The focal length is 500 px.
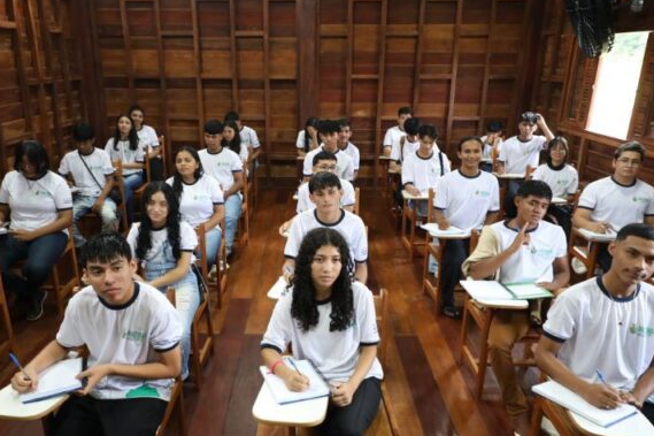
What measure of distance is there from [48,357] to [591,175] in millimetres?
6061

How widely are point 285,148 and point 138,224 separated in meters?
5.02

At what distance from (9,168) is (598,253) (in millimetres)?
5961

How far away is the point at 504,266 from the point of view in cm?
327

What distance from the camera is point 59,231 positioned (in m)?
4.21

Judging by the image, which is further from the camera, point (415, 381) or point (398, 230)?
point (398, 230)

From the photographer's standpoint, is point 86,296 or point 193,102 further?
point 193,102

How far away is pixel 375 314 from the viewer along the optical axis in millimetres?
2399

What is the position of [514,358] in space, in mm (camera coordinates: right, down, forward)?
(1366, 1038, 3698)

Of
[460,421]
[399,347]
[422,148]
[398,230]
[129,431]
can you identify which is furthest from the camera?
[398,230]

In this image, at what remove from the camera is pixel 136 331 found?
2.21m

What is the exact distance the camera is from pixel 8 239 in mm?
4042

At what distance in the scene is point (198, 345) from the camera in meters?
3.24

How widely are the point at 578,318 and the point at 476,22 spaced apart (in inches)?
257

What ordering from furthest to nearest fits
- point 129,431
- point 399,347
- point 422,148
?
point 422,148 → point 399,347 → point 129,431

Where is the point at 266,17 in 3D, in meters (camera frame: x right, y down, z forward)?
(-0.95, -3.02, 7.60)

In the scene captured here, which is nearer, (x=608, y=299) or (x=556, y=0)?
(x=608, y=299)

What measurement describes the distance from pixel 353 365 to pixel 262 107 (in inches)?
251

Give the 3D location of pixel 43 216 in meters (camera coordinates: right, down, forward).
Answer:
(-2.44, 0.00, 4.14)

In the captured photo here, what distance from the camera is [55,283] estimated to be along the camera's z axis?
13.4 feet

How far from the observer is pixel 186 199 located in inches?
164

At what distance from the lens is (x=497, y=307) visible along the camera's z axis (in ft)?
9.83

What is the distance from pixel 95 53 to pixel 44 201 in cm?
437
